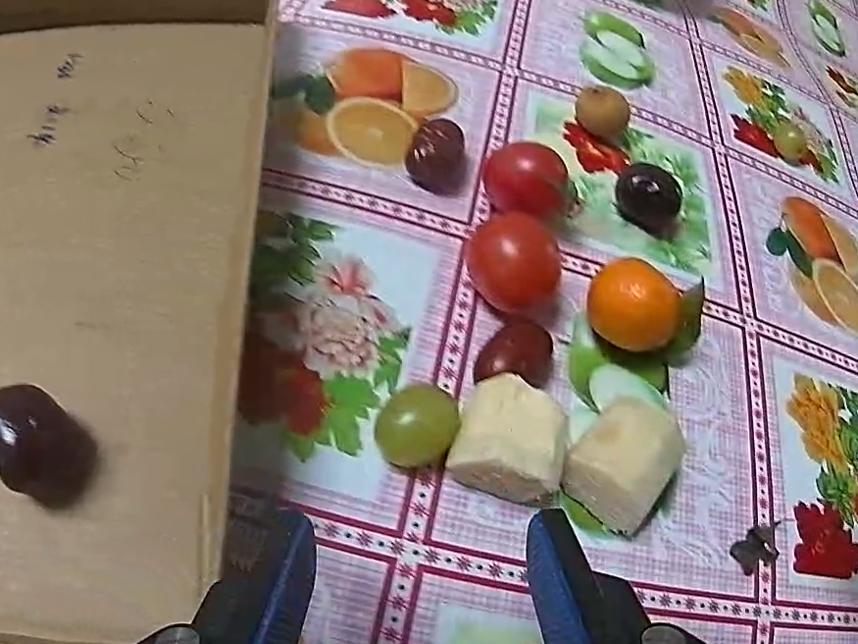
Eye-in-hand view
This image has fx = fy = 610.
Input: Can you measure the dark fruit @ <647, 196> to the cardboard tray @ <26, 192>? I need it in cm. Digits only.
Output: 24.7
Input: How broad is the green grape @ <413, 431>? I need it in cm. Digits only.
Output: 2.2
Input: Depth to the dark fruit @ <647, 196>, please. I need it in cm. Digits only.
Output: 23.1
